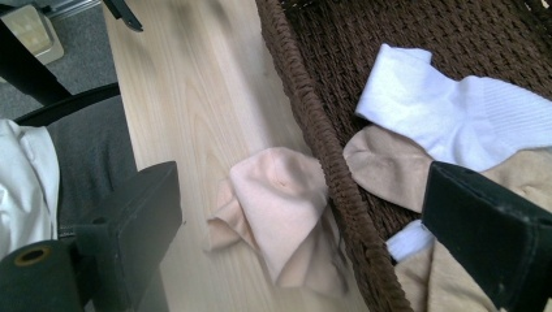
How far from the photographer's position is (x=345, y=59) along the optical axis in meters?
0.278

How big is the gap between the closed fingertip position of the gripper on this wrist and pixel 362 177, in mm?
140

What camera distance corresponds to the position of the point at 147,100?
0.292 metres

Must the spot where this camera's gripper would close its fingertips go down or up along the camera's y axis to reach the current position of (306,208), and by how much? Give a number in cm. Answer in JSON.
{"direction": "down", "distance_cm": 3.9}

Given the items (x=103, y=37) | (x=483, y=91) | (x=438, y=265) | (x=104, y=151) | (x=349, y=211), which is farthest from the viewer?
(x=103, y=37)

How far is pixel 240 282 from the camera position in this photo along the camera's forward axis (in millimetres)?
235

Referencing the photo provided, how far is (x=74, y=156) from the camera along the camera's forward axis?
355 mm

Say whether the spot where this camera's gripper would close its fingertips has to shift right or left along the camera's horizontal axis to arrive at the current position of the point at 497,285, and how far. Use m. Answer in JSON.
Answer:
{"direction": "right", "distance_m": 0.044}

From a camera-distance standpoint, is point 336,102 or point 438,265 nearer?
point 438,265

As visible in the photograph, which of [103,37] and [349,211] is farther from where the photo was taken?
[103,37]

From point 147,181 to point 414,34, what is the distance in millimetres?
293

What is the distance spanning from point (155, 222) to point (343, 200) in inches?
3.87

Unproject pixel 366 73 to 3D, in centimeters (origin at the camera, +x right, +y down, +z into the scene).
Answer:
(8.7, -7.9, 27.2)

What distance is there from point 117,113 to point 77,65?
3.124 feet

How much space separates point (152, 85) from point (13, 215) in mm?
187

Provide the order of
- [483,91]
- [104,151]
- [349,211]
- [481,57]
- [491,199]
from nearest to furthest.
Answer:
[491,199]
[349,211]
[483,91]
[481,57]
[104,151]

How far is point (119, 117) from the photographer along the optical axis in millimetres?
376

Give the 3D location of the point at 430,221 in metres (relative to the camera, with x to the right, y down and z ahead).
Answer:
(0.050, 0.021, 0.090)

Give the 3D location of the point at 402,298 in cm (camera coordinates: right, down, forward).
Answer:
(5.6, 6.3, 12.4)

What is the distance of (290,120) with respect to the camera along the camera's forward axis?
0.884ft

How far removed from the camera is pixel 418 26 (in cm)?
28.0

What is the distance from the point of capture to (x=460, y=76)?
0.262 meters

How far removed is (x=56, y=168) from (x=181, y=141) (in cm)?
19.1

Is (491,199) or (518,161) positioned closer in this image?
(491,199)

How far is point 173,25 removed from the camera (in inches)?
12.42

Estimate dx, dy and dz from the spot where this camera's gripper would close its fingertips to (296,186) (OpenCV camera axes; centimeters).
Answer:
(0.9, 2.1, 13.8)

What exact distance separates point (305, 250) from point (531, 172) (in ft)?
0.585
